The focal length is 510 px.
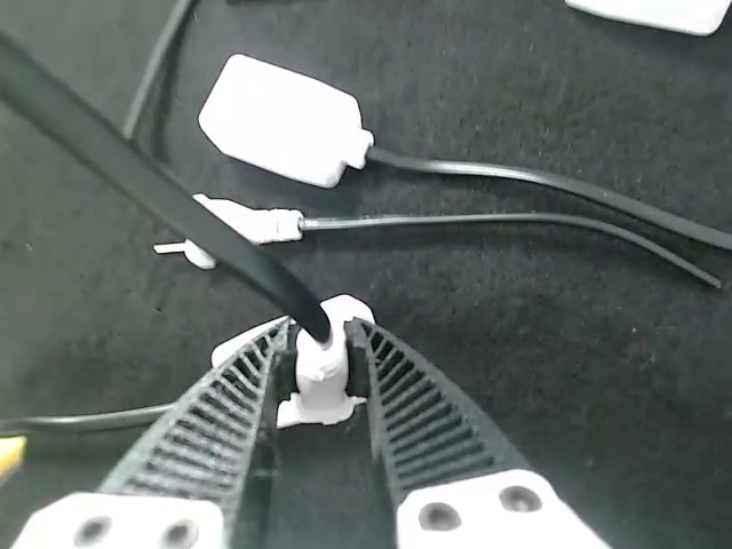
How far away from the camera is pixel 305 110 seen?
170 mm

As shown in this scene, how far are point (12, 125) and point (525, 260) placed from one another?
0.22 metres

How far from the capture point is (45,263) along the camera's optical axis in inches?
7.72

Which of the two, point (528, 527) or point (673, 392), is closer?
point (528, 527)

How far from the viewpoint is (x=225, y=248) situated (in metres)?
0.08

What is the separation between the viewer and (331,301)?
16.2 cm

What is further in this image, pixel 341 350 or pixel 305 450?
pixel 305 450

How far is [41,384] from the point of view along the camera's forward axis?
182mm

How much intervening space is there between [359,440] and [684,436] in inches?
3.44

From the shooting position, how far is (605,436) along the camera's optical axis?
0.454 ft

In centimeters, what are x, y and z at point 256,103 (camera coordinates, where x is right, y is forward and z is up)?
(-4.1, 17.2, 5.7)

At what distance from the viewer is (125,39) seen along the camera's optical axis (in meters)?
0.22

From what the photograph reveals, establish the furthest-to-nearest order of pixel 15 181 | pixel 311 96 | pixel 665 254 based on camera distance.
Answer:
pixel 15 181, pixel 311 96, pixel 665 254

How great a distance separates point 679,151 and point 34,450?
0.753 ft

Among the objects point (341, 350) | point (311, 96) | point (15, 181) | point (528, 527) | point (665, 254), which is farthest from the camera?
point (15, 181)

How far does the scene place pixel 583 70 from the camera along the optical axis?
16.8 cm

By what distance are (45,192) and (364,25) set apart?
14.1 cm

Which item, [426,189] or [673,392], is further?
[426,189]

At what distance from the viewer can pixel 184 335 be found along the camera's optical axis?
0.17 meters

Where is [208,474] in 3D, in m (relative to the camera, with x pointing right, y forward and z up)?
(-0.027, 0.083, -0.032)

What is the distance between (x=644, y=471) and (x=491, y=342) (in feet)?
0.17

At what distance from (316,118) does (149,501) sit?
0.13 m

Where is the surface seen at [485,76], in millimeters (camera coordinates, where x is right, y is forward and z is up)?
(36, 175, 67)
